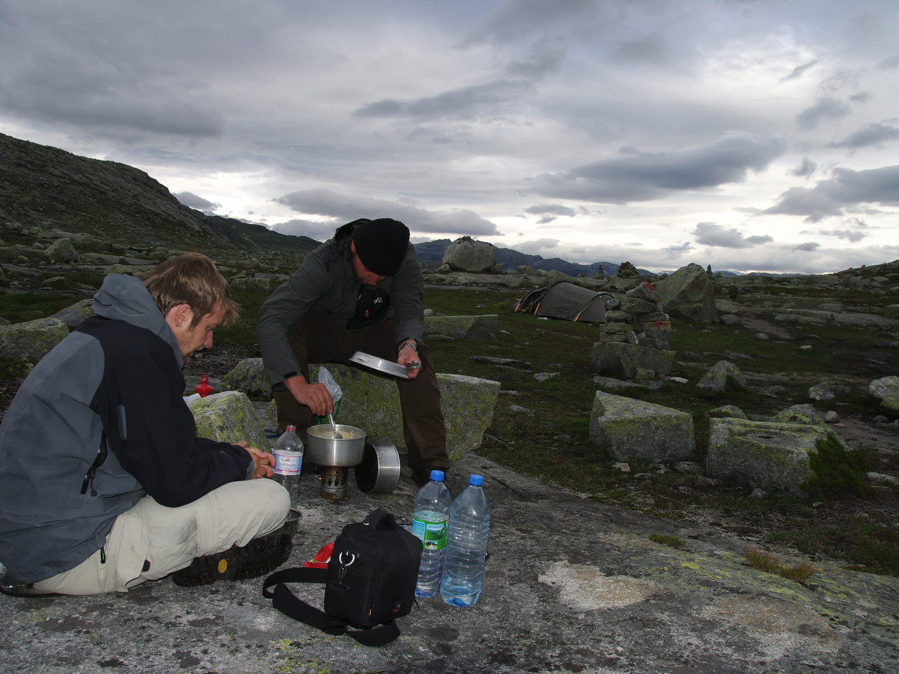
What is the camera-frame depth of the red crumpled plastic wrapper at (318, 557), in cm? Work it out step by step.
Edges: (306, 567), (333, 542)
Actual span across the line of sight ≈ 22.1 cm
Apparent span = √((333 − 306)² + (567 − 542)²) = 37 px
Focal length ≈ 600 px
Distance from the camera = focal length × actual span / apparent span = 600 × 22.1 / 37 = 358.4 cm
